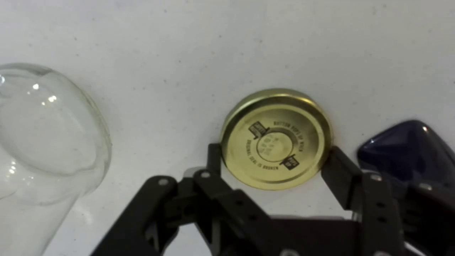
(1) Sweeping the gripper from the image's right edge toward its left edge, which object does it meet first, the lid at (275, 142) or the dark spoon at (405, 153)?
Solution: the dark spoon
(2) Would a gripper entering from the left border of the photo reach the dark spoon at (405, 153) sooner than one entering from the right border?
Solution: no
